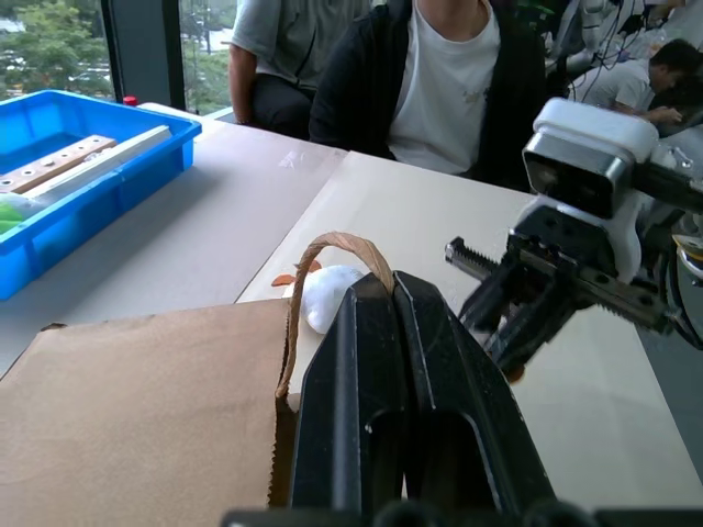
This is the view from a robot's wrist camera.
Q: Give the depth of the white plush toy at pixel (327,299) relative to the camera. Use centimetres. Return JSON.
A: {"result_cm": 35.0}
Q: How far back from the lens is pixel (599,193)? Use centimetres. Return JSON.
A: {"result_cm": 18.8}
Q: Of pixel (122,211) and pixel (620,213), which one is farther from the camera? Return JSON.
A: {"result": "pixel (122,211)"}
